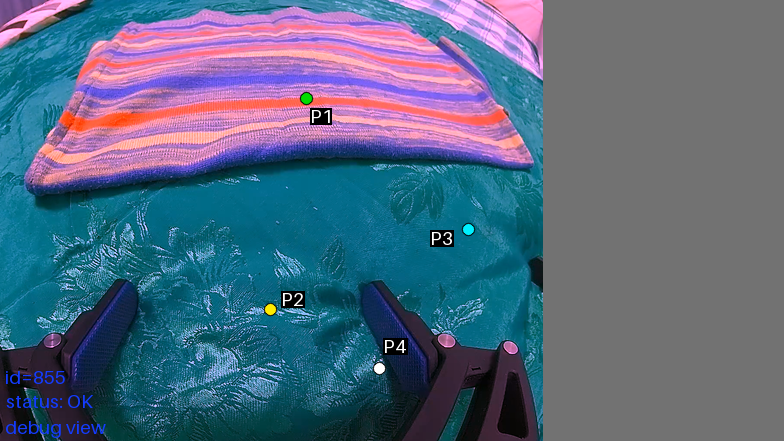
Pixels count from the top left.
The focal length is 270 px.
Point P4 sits 9.0 centimeters from the camera.
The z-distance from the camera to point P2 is 9.8 centimeters.
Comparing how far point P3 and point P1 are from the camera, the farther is point P1.
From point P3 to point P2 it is 11.5 centimeters.
